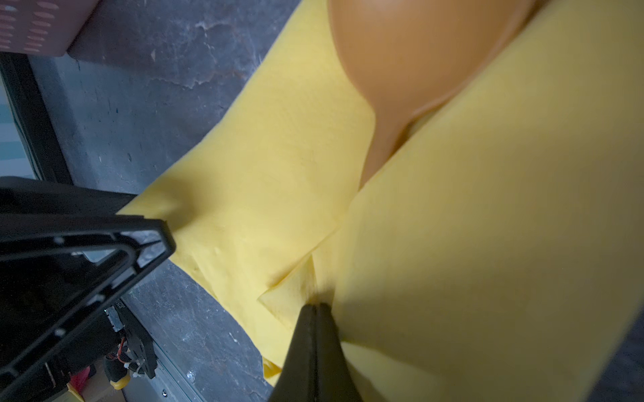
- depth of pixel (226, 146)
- About 10.0 cm
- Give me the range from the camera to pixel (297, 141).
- About 7.8 cm
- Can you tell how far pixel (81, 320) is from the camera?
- About 9.1 cm
